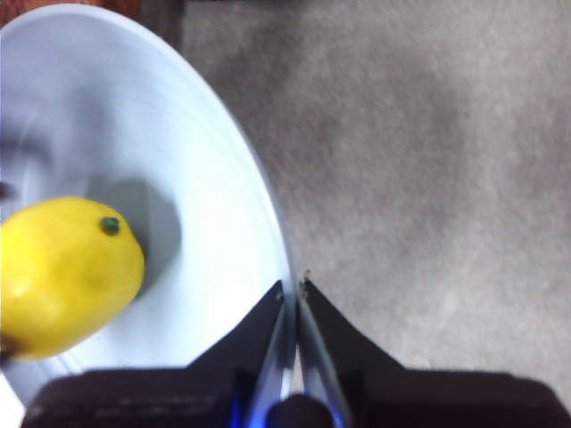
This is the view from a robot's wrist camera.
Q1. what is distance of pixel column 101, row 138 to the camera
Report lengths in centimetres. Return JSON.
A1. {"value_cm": 18.0}

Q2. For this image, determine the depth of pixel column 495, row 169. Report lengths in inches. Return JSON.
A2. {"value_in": 7.6}

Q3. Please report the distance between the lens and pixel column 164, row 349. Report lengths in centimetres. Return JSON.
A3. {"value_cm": 17.8}

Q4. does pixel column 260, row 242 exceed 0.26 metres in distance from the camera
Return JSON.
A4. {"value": false}

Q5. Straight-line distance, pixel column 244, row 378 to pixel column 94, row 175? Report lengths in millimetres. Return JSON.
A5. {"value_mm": 156}

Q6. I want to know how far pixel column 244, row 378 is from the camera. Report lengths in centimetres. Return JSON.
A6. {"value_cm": 6.5}

